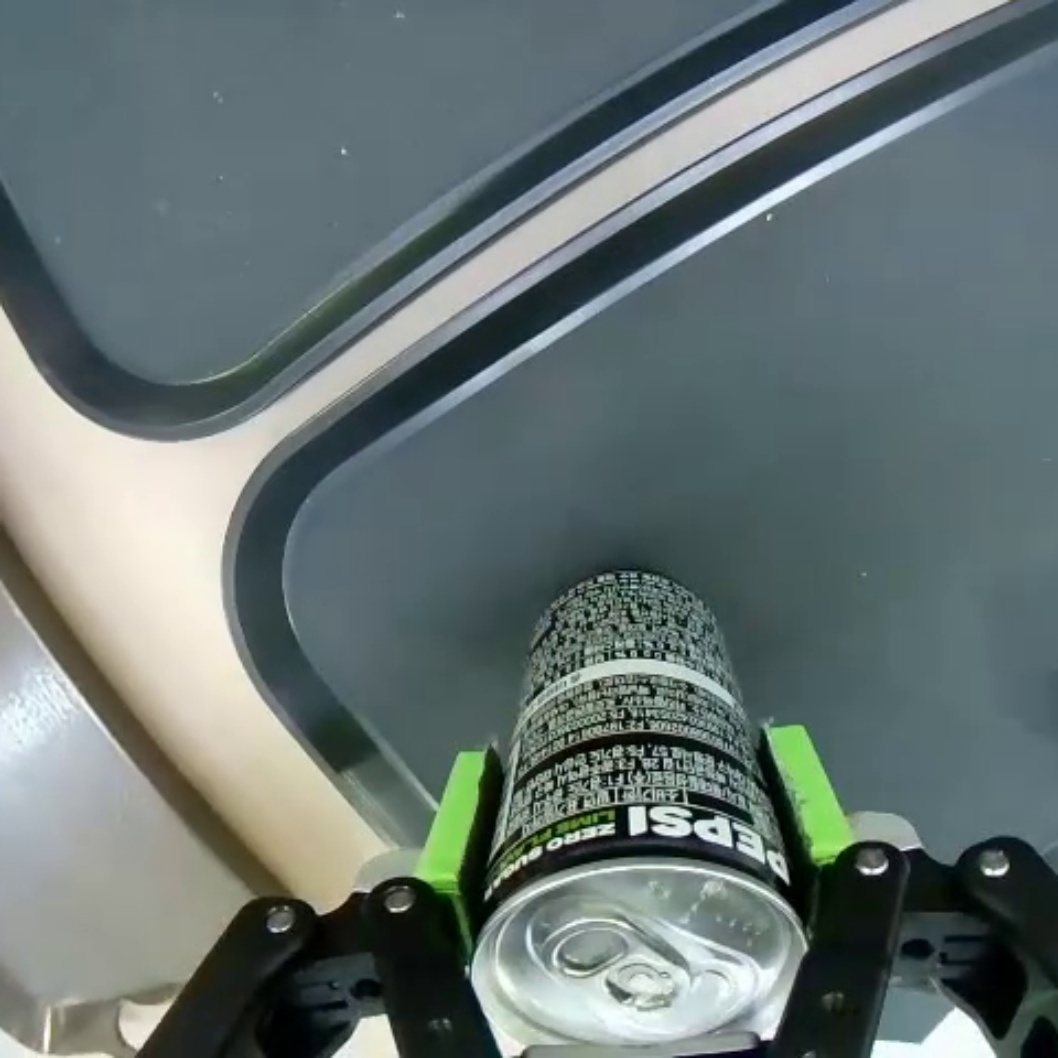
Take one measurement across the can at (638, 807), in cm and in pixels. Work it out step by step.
Real span ≈ 4.3 cm
Edges: (501, 807), (772, 807)
Span in pixels = 772 − 501 = 271 px
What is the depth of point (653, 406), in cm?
19.6
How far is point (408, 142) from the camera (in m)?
0.175
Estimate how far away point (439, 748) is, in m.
0.237
